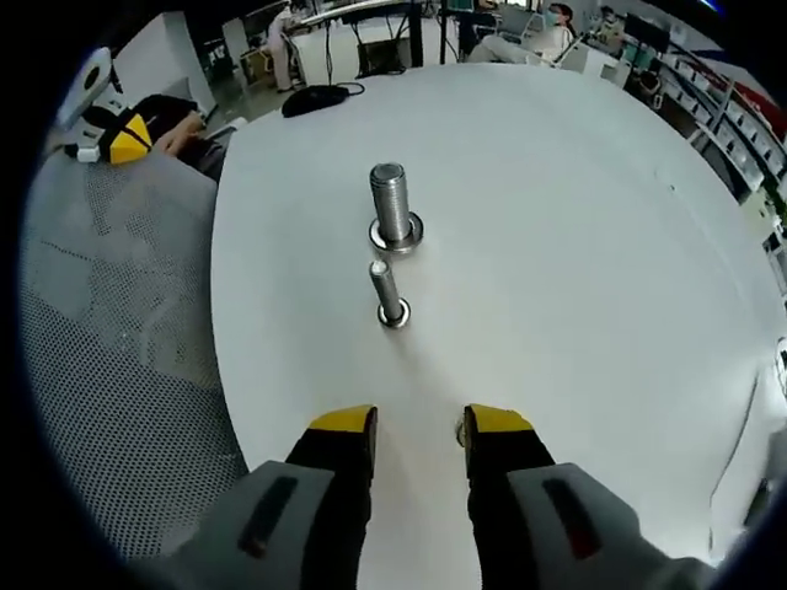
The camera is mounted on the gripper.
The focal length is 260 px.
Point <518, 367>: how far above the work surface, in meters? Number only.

0.000

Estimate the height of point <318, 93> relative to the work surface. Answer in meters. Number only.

0.025

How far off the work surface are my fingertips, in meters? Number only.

0.016

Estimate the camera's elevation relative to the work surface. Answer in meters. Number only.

0.156

